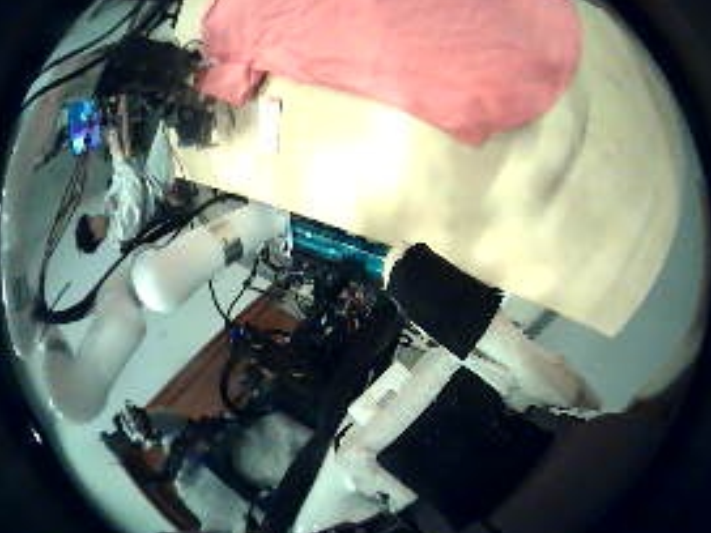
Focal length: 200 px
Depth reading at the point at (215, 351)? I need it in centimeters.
It's 122.1 cm away.
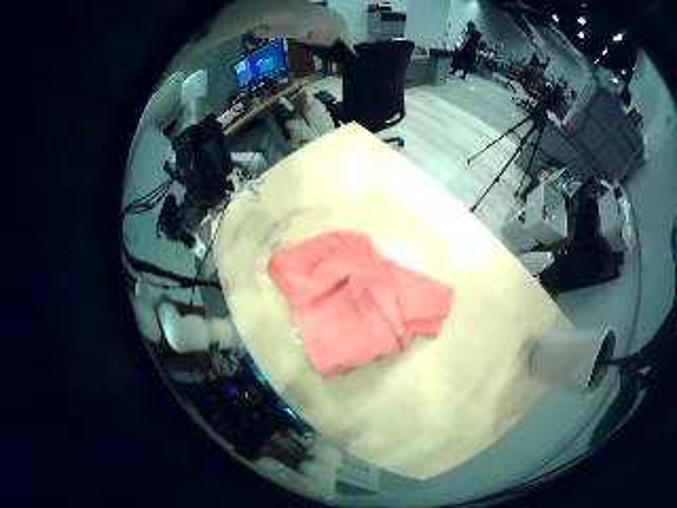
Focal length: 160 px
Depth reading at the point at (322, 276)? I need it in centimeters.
It's 30.5 cm away.
